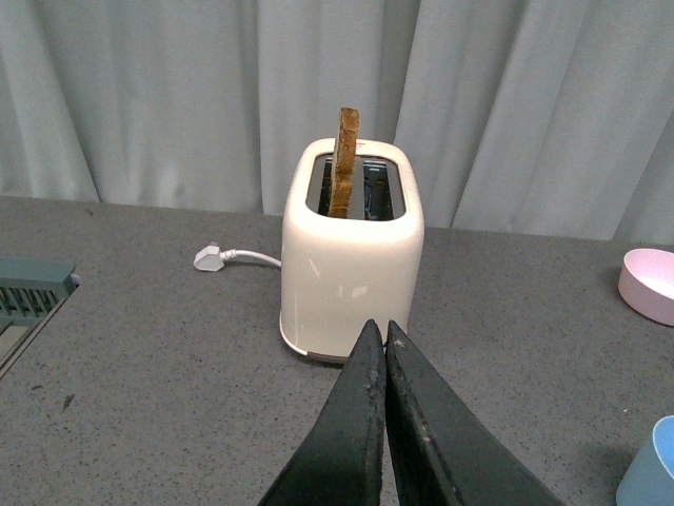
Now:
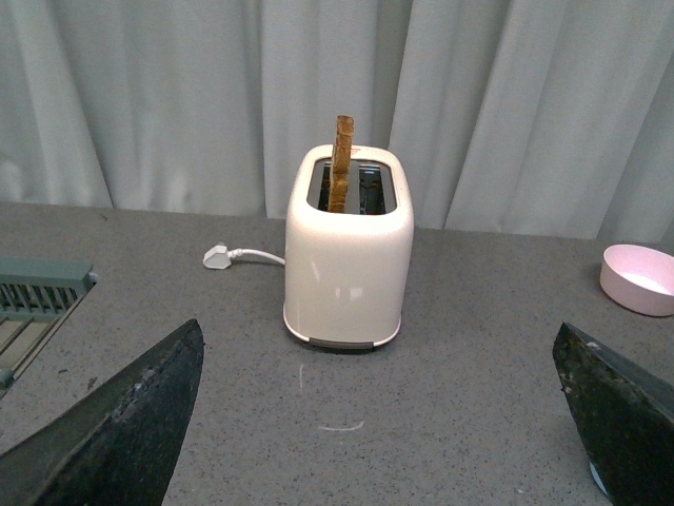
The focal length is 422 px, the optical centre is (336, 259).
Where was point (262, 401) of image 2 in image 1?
[255, 422]
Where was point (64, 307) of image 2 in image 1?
[45, 310]
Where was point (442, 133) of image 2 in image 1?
[452, 126]
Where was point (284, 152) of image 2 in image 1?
[282, 145]
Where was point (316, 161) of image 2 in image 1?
[316, 157]
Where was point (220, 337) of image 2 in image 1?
[211, 349]
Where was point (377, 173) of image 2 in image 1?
[383, 171]
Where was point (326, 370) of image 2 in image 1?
[326, 387]
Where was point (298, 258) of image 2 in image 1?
[296, 265]
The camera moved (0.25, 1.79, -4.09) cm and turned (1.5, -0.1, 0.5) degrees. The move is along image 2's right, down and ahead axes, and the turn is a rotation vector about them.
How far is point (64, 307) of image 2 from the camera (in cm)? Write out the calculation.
In image 1: (45, 310)
Lens distortion: small
With the camera's turn undone = (45, 310) rotated by (-1.5, 0.1, -0.5) degrees = (46, 324)
Disparity in x = 46 - 64 = -18 px
Pixels from centre = 46 - 336 = -290 px
Depth = (focal length * move right - pixels from centre * move ahead) / disparity = (422 * 0.25 - (-290) * (-4.09)) / (-18) = (105.5 - 1186.1) / (-18) = -1080.6 / (-18) = 60.0 cm
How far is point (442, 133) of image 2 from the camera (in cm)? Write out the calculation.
In image 1: (452, 126)
Lens distortion: small
With the camera's turn undone = (452, 126) rotated by (-1.5, 0.1, -0.5) degrees = (451, 137)
Disparity in x = 451 - 442 = 9 px, too small to triangulate
Estimated depth ~ 64.5 cm
